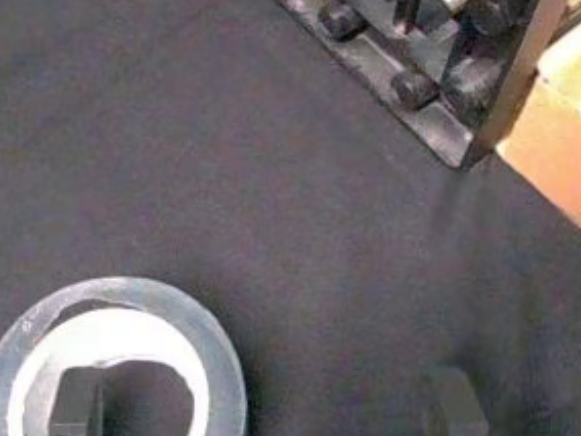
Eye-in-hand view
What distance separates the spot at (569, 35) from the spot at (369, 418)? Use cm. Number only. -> 10.6
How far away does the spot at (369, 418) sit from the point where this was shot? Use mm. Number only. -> 198
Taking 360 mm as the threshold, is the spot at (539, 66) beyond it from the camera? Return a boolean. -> False
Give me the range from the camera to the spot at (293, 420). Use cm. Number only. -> 19.7
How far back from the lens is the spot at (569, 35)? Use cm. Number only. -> 20.2
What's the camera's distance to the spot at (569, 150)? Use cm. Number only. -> 20.7
